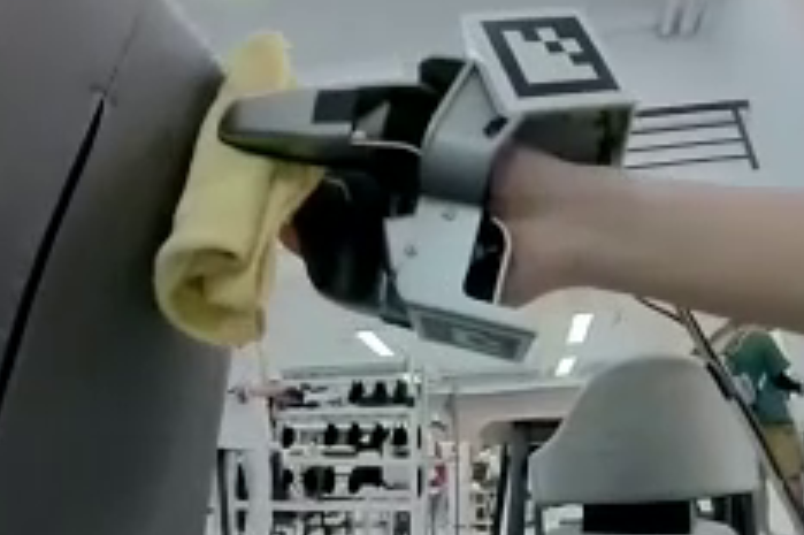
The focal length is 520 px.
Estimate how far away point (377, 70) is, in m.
5.54
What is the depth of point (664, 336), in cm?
756.5
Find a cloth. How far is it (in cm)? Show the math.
Pixel: (219, 253)
Edge pixels: (192, 172), (293, 207)
Apparent span = √((293 - 192)² + (207 - 172)²) = 107 px
Actual span ≈ 5.3 cm
Depth = focal length × actual span / apparent span = 520 × 5.3 / 107 = 25.8 cm
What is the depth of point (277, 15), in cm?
584.6
